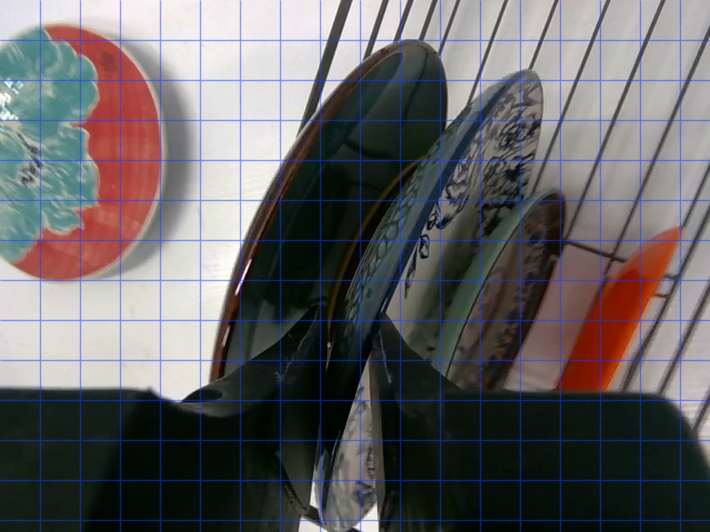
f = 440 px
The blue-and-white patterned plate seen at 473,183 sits 206 millimeters from the camera.
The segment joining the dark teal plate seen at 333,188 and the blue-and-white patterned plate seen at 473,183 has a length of 90 millimeters.
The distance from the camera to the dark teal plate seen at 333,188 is 142 millimeters.
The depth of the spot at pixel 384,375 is 91 millimeters.
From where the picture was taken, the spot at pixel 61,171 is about 381 millimeters away.
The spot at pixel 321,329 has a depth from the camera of 126 millimeters.
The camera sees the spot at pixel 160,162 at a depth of 345 millimeters.
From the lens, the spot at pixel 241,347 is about 124 millimeters away.
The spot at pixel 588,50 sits 289 millimeters from the camera.
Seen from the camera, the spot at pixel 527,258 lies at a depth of 244 millimeters.
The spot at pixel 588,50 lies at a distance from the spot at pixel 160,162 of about 324 millimeters.
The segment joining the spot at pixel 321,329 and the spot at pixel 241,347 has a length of 23 millimeters.
